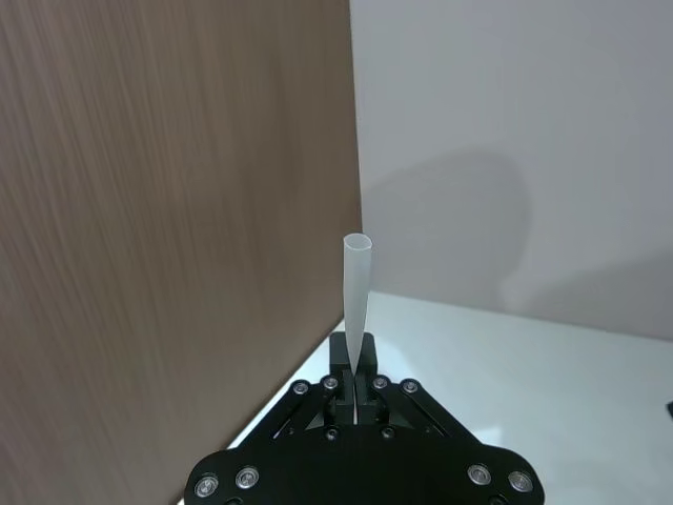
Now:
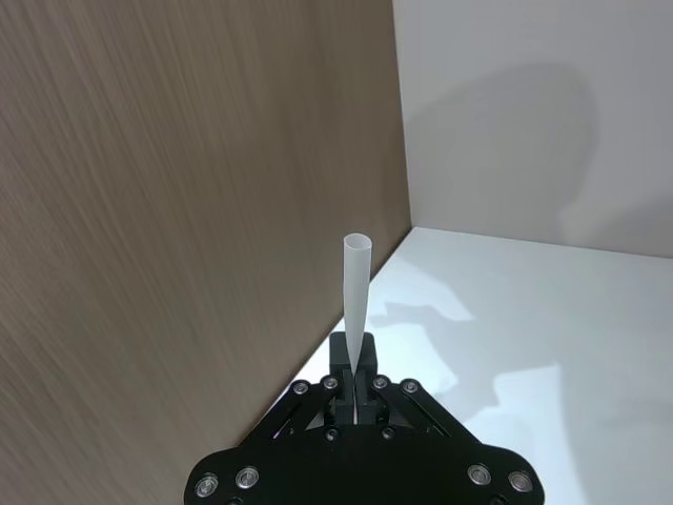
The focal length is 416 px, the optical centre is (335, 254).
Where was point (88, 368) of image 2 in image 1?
[17, 410]
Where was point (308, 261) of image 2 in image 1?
[260, 316]
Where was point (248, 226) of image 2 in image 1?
[203, 276]
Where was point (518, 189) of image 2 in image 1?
[463, 260]
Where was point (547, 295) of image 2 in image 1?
[488, 360]
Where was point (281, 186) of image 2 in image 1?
[238, 241]
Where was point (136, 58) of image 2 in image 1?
[112, 113]
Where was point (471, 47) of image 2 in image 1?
[421, 132]
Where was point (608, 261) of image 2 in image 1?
[544, 330]
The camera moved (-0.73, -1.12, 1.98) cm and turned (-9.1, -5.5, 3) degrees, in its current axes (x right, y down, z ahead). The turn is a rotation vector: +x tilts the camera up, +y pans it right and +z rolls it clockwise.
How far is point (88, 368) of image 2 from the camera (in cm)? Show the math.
Match in image 1: (17, 410)
Lens distortion: small
Without the rotation = (17, 410) rotated by (9.1, 5.5, -3) degrees = (94, 345)
Parallax in y = 345 − 368 = -23 px
Pixels from centre = 345 − 254 = 91 px
Depth = (focal length × move down − pixels from centre × move ahead) / parallax = (416 × (-1.12) − 91 × 1.98) / (-23) = (-465.92 − 180.18) / (-23) = -646.1 / (-23) = 28.1 cm
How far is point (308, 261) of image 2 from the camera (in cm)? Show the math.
Match in image 1: (260, 316)
Lens distortion: small
Without the rotation = (260, 316) rotated by (9.1, 5.5, -3) degrees = (303, 252)
Parallax in y = 252 − 261 = -9 px, too small to triangulate
Estimated depth ≈ 48.4 cm
